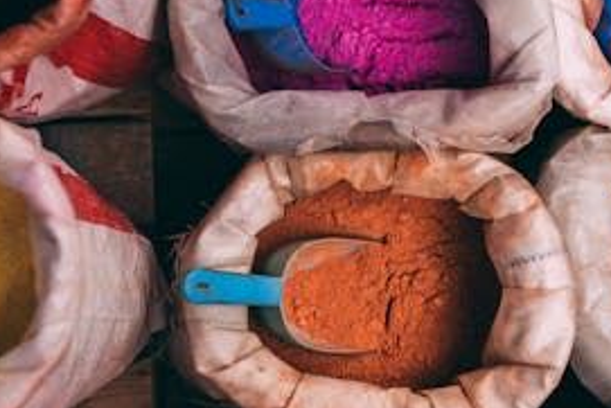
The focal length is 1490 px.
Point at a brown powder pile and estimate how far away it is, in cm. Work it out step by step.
Position in the image: (388, 287)
Endpoints: (258, 244), (490, 323)
Size in the image = √((490 − 258)² + (323 − 244)²) = 245 px
Actual size ≈ 27.0 cm
Depth = focal length × actual size ÷ size in the image = 1490 × 27.0 ÷ 245 = 164.2 cm
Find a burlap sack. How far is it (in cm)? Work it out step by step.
Position in the image: (334, 400)
Endpoints: (181, 300), (573, 300)
Size in the image = 573 − 181 = 392 px
Actual size ≈ 41.7 cm
Depth = focal length × actual size ÷ size in the image = 1490 × 41.7 ÷ 392 = 158.5 cm
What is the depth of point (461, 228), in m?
1.675
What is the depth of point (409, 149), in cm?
161.7
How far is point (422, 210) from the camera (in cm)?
166.9
